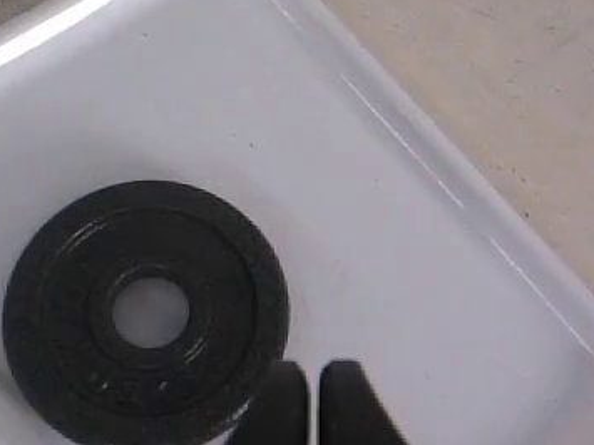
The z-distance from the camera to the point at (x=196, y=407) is 26.7 cm.
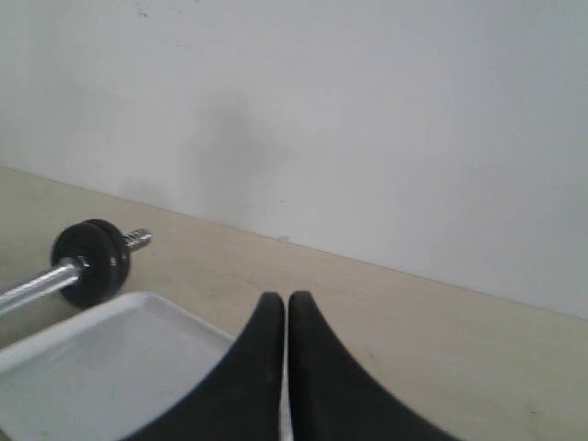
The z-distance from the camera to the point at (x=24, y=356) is 41.9 cm.
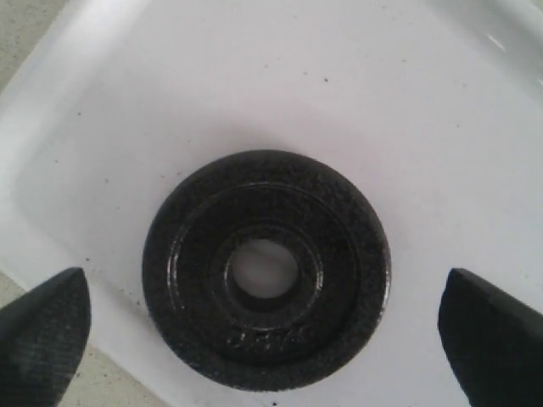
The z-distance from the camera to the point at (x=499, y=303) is 9.6 cm.
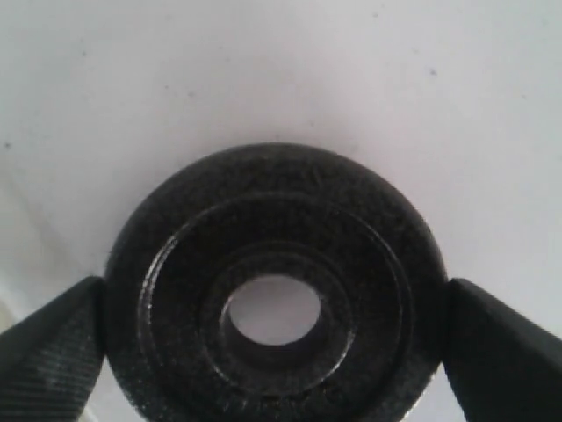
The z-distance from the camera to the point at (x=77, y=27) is 11.4 cm.
